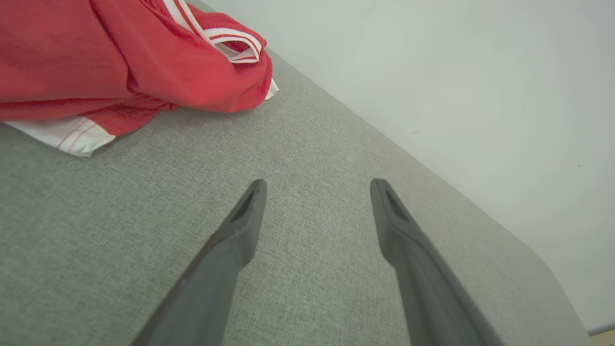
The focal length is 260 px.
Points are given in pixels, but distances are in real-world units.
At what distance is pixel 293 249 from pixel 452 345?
0.488ft

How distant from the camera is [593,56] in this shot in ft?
1.61

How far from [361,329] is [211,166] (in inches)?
6.51

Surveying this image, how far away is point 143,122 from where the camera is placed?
0.19 metres

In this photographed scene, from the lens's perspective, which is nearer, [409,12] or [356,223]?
[356,223]

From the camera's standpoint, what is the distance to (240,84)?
215 millimetres

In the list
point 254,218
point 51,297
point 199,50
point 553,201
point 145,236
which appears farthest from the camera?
point 553,201

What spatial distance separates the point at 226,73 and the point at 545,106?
0.70 meters

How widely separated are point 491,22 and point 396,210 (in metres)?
0.61

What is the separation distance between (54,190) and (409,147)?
2.179ft

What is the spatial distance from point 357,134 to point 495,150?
47.1 cm

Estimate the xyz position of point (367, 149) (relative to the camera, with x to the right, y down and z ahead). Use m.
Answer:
(0.085, -0.033, 0.364)

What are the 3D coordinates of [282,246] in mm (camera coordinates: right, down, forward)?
(-18, 55, 191)

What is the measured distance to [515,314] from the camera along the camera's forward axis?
1.008 feet

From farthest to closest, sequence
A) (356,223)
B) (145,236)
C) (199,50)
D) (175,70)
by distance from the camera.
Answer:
(356,223)
(199,50)
(175,70)
(145,236)

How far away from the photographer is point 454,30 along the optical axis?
1.686 feet

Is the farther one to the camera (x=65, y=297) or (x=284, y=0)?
(x=284, y=0)

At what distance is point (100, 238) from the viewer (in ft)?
0.46

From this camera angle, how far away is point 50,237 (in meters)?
0.13

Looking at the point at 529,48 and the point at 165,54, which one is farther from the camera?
the point at 529,48

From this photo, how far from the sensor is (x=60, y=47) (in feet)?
0.39

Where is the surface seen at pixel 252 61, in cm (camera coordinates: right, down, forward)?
(-5.0, -10.4, 24.5)

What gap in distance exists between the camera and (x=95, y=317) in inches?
4.84
